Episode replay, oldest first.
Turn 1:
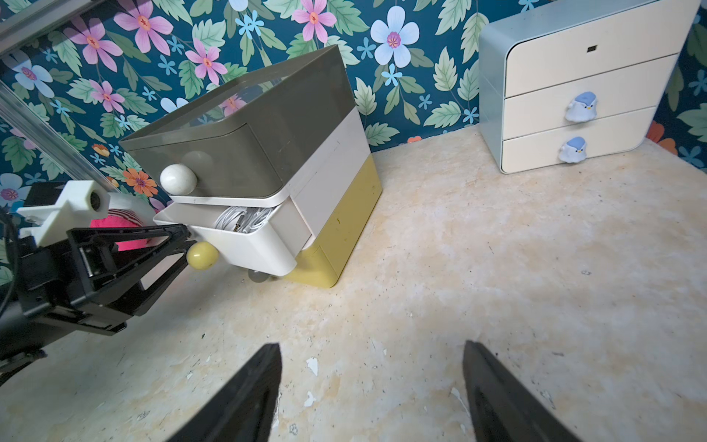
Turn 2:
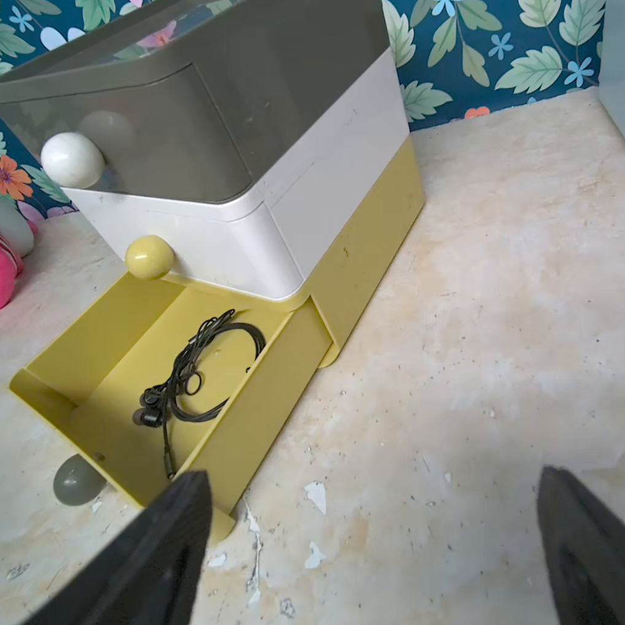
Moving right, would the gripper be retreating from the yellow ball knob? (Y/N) Y.
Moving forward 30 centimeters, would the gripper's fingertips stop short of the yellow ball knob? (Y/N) N.
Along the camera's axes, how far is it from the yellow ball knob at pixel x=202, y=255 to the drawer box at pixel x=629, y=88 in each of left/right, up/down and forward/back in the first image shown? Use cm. right 48.8; up 18.1; forward 2.6
